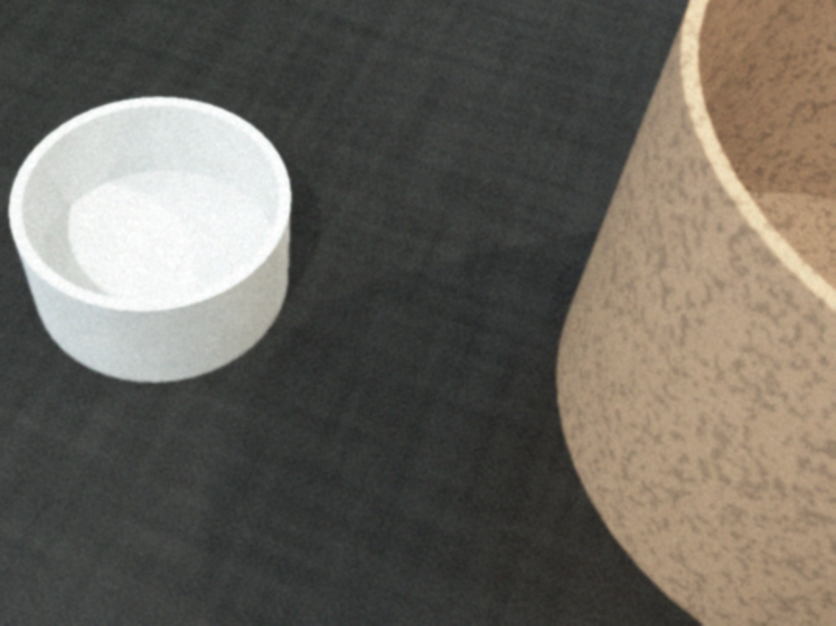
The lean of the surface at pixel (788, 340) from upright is 0°.
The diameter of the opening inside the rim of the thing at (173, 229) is 6cm.
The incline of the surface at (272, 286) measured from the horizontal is 89°.
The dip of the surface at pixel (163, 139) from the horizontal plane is 90°.
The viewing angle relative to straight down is 35°.
